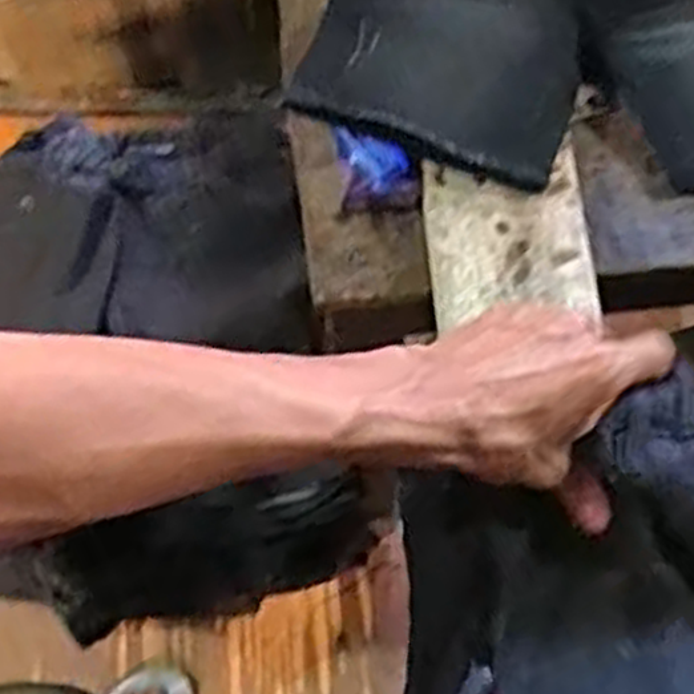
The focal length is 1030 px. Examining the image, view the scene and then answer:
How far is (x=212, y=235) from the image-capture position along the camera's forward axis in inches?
40.08

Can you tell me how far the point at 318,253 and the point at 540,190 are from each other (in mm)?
146

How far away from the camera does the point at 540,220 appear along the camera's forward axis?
0.630m

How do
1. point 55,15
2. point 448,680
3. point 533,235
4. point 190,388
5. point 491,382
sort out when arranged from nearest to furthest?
1. point 190,388
2. point 491,382
3. point 448,680
4. point 533,235
5. point 55,15

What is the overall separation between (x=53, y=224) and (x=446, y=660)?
2.037 feet

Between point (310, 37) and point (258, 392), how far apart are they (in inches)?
13.71

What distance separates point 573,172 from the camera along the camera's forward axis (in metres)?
0.648

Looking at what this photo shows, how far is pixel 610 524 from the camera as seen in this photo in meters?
0.548

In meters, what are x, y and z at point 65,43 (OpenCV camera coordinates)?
(-0.421, -0.455, 1.521)

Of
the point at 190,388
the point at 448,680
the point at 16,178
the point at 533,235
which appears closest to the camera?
the point at 190,388

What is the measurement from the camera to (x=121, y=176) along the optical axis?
1032mm

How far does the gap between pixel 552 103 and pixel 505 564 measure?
12.03 inches

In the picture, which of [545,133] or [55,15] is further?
[55,15]

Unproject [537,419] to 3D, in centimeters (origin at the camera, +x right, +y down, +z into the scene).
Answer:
(8.9, 3.3, 48.3)

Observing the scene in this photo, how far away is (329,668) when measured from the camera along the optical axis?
4.627ft

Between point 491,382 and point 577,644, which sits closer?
point 491,382

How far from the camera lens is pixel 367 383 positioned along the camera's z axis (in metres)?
0.454

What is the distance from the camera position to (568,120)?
66.8cm

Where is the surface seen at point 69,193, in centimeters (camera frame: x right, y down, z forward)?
(-26.4, -14.7, 98.0)

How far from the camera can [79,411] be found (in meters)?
0.374

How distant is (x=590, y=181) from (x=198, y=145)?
513 mm

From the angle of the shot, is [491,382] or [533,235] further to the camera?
[533,235]

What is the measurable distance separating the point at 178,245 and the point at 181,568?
1.030 feet
